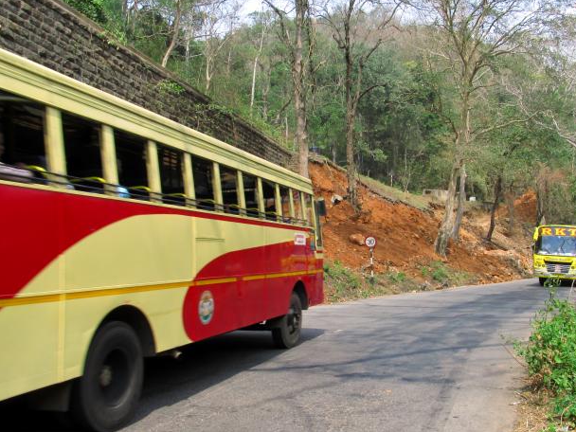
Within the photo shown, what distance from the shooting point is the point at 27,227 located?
14.6 feet

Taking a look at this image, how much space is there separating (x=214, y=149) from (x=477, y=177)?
36791 millimetres

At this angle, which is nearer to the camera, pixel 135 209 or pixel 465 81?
pixel 135 209

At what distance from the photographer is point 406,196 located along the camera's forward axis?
45752mm

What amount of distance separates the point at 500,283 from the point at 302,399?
30.0 meters

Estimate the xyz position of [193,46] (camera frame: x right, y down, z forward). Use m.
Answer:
(-6.58, -11.85, 43.29)

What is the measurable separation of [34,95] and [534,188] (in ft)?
173

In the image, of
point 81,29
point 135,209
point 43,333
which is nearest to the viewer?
point 43,333

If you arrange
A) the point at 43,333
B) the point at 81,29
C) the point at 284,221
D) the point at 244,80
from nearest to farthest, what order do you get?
the point at 43,333 < the point at 284,221 < the point at 81,29 < the point at 244,80

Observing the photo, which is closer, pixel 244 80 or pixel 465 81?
pixel 465 81

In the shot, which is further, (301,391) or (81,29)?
(81,29)

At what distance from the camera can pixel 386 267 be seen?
28.3m

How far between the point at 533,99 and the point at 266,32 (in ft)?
66.8

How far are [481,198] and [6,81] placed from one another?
60.1m

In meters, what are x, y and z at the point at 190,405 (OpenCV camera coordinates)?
(-1.04, 2.04, 6.51)

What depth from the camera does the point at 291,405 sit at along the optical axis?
6.58 metres

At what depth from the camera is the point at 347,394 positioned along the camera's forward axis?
7.07m

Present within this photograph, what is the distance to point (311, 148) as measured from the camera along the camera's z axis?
2118 inches

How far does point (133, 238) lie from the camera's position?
18.9 ft

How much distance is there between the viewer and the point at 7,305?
4227 millimetres

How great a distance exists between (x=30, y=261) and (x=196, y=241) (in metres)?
2.62

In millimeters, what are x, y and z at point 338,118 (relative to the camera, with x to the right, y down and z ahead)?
(3974, -7571, 47456)

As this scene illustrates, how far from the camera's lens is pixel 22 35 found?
1116cm
